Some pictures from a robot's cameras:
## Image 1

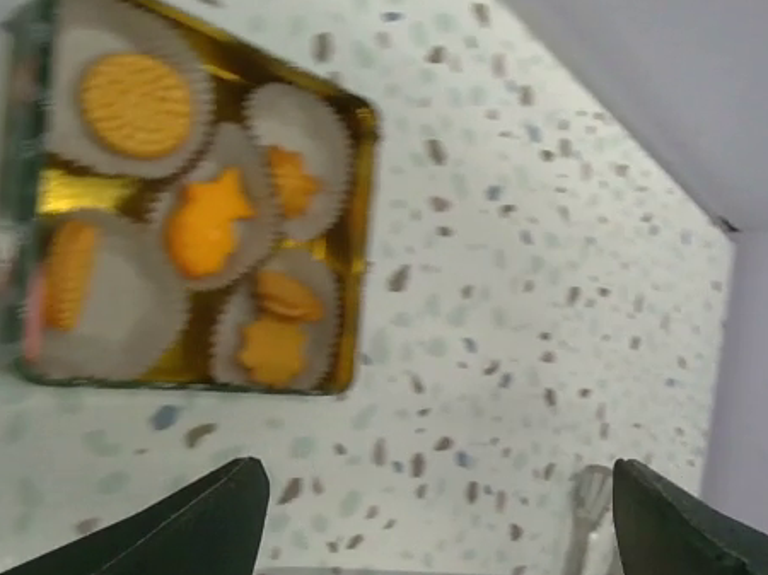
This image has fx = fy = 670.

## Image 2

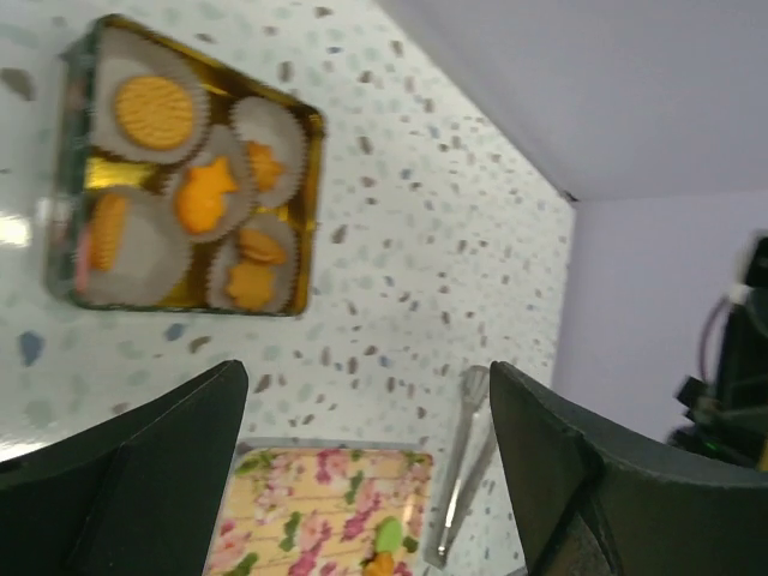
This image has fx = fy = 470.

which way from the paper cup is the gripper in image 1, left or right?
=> Right
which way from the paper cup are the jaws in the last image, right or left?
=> Right
